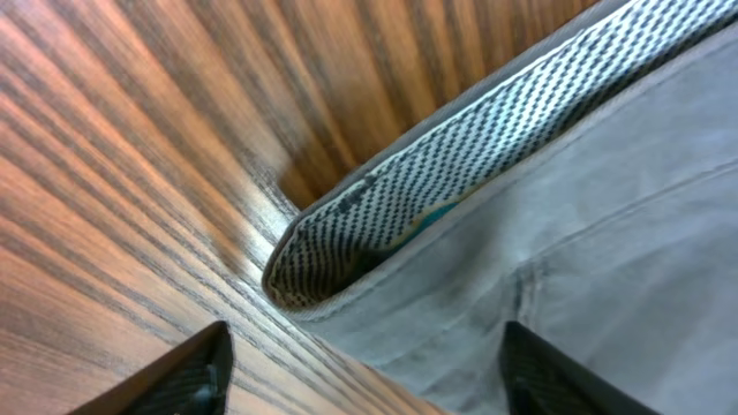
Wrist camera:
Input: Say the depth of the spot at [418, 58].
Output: about 6.6 centimetres
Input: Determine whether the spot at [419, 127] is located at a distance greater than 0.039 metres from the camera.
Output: yep
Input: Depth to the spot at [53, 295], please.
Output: about 9.9 centimetres
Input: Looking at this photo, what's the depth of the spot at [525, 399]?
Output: about 8.2 centimetres
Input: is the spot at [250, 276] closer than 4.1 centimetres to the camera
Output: nope
